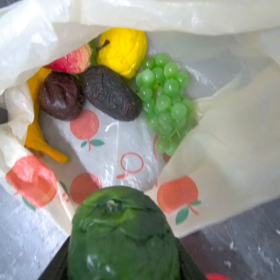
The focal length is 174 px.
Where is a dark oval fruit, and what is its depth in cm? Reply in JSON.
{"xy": [111, 94], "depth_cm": 21.7}
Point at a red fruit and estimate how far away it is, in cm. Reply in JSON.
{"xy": [73, 62], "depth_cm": 20.4}
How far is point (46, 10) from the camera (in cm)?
11.8
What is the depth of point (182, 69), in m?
0.261
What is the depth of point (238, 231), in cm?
26.0
